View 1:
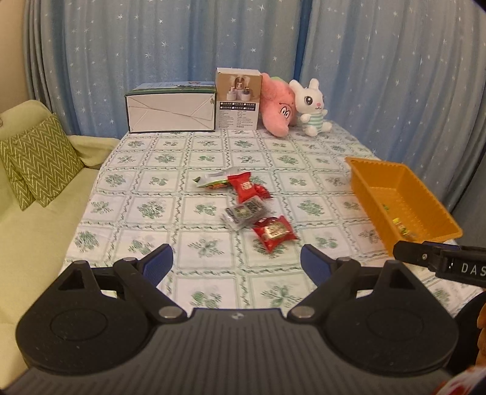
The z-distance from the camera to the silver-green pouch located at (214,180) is 17.1 inches.
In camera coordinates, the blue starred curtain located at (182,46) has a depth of 31.5 inches.
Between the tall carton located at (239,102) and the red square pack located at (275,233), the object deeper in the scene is the tall carton.
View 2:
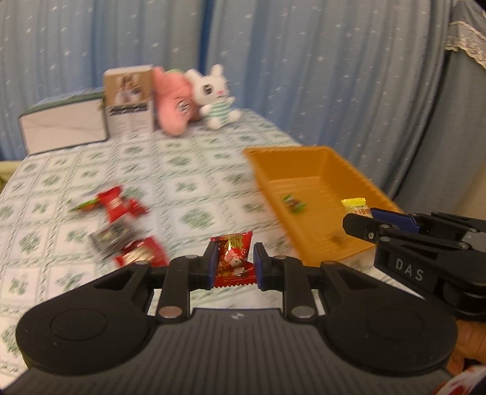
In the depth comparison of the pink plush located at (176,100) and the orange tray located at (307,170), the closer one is the orange tray.
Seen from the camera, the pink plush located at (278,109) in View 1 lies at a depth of 26.2 inches.
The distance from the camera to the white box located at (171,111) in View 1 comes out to 24.1 inches.
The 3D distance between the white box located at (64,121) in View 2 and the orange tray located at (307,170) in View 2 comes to 24.4 inches.
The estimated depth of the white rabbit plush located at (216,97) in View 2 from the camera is 23.0 inches.
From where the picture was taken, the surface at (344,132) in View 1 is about 30.5 inches away.
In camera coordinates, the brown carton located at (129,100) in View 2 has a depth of 20.4 inches.
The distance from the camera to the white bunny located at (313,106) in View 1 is 25.4 inches.
